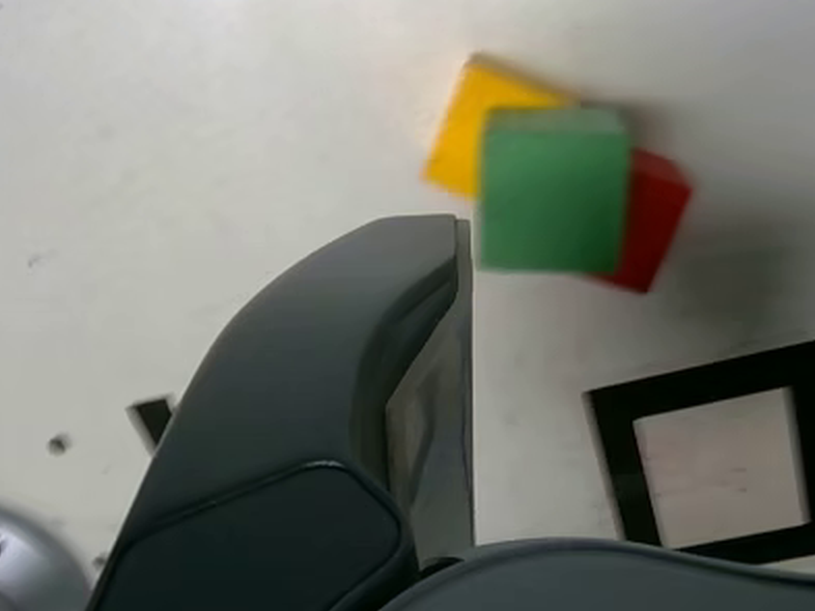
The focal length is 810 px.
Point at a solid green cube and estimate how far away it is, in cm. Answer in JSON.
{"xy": [556, 164], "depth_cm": 22.8}
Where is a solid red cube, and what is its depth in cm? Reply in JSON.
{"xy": [658, 191], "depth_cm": 25.1}
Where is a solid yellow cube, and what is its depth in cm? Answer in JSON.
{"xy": [486, 88], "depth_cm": 26.1}
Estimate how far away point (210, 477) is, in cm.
7.6
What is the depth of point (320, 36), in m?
0.279
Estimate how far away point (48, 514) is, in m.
0.386
